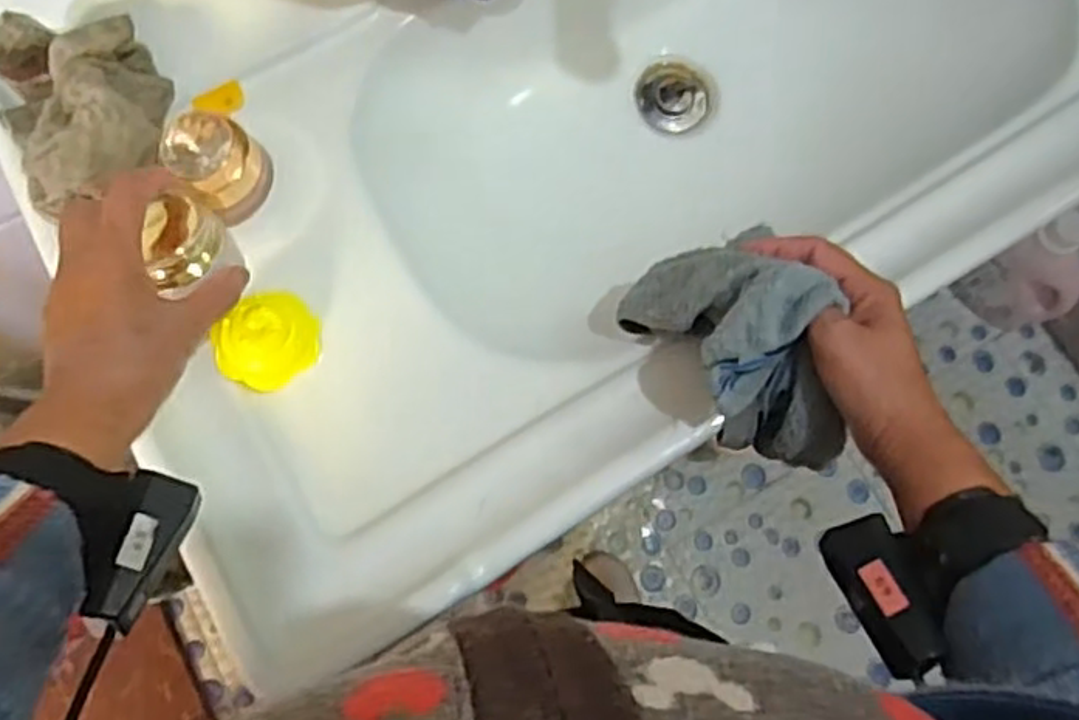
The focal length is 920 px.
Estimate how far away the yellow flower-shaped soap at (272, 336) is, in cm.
57.6
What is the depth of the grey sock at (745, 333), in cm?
53.5
